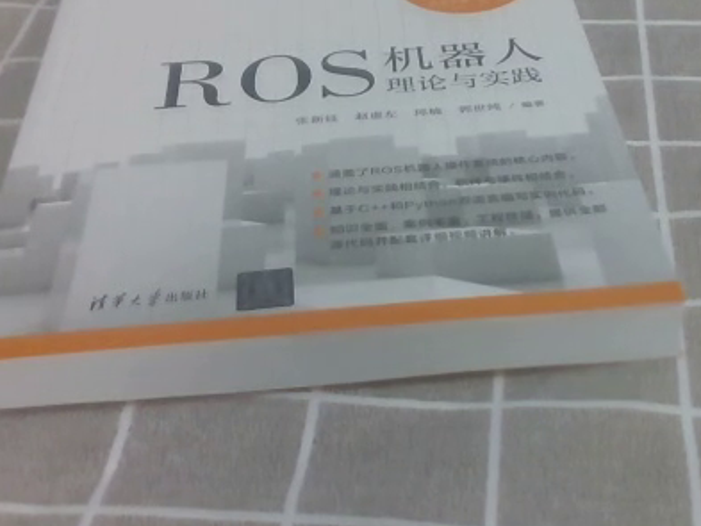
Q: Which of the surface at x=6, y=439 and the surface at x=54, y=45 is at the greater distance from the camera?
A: The surface at x=54, y=45.
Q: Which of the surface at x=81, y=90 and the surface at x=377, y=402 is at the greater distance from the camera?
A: The surface at x=81, y=90.
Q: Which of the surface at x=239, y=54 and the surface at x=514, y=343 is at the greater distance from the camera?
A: The surface at x=239, y=54.
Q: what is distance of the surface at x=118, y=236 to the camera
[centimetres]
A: Around 30.7 centimetres.
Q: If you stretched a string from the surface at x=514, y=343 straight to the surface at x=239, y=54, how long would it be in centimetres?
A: Around 15.5 centimetres.
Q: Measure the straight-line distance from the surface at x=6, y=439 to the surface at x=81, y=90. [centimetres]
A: Around 13.0 centimetres.
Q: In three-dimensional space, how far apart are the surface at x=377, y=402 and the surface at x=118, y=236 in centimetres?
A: Around 8.8 centimetres.
